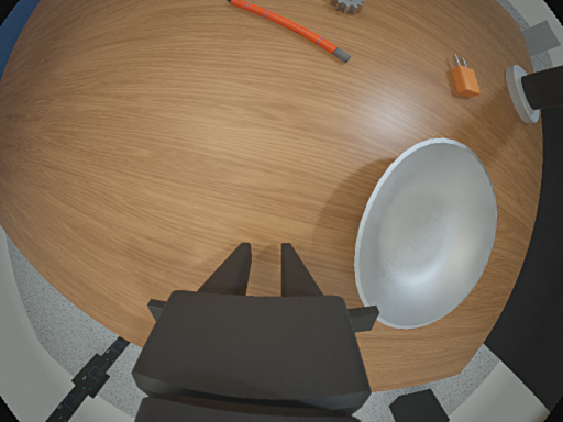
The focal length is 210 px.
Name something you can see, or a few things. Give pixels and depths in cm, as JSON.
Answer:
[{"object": "bowl", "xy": [426, 234], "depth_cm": 15.3}, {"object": "pen", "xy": [293, 28], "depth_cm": 12.5}, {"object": "charger", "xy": [464, 78], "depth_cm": 11.7}, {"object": "gear", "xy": [348, 6], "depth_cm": 11.4}]

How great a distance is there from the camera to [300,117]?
0.471ft

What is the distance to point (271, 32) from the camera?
0.429 feet

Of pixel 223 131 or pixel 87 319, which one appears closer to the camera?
pixel 223 131

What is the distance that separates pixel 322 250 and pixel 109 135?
223 millimetres

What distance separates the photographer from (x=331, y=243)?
0.520 ft

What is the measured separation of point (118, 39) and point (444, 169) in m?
0.356

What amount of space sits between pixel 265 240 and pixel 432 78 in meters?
0.217

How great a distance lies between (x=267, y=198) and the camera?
153 mm

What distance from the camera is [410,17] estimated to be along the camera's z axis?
0.399 ft

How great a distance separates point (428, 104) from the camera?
139 mm

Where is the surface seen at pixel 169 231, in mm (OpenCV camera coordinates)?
(-93, 17, 158)

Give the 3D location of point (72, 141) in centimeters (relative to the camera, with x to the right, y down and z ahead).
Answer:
(-23.9, -8.0, 14.3)

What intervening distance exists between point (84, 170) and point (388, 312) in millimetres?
319

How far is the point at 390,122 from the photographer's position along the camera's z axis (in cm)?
14.3

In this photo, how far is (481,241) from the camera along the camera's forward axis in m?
0.131

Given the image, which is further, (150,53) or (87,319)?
(87,319)
